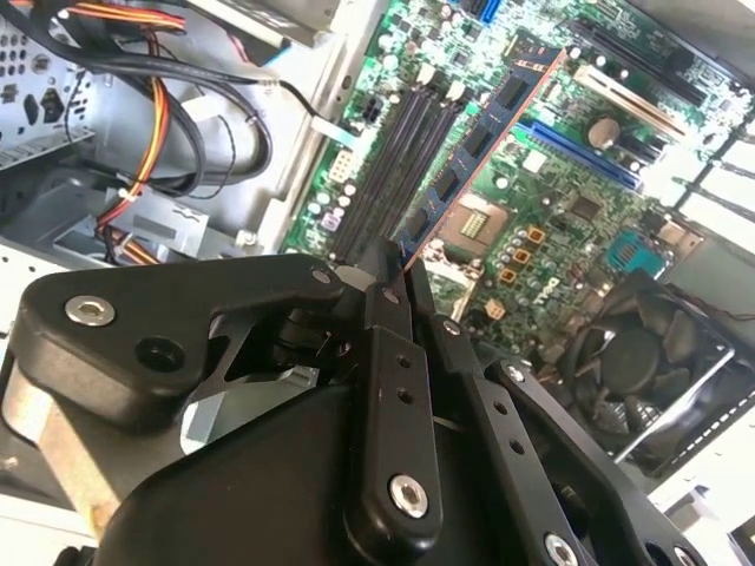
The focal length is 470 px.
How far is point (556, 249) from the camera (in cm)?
35.5
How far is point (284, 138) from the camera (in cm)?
32.3
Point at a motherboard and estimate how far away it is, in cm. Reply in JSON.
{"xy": [619, 126], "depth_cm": 30.9}
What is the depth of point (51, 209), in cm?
26.0
